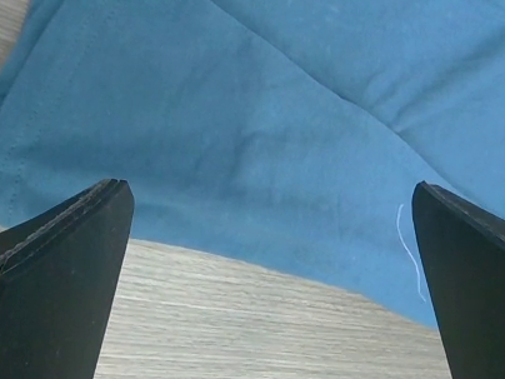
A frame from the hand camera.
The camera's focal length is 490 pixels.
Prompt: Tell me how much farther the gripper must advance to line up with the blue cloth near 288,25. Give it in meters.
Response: Approximately 0.124 m.

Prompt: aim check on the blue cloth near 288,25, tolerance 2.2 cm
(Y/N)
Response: N.

